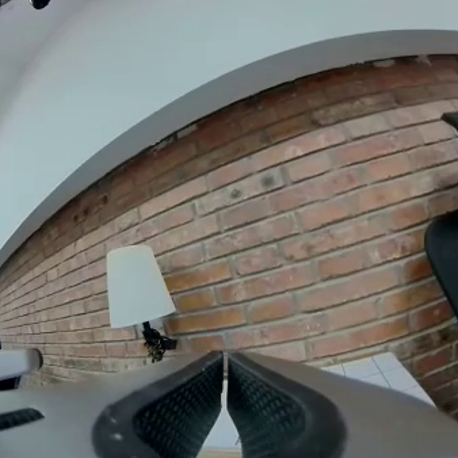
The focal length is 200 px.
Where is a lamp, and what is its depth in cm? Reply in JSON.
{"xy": [138, 296], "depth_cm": 41.9}
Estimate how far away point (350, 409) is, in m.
0.047
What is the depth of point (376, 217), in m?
0.389
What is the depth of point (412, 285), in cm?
35.7
